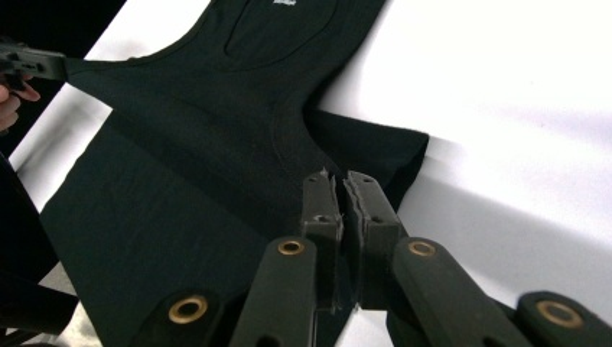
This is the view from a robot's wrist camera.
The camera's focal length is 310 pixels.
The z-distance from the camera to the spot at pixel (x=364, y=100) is 192 mm.
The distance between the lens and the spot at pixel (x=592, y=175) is 122 mm.
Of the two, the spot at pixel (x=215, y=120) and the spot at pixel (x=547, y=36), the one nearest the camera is the spot at pixel (x=547, y=36).
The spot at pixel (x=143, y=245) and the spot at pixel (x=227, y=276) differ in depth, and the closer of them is the spot at pixel (x=227, y=276).
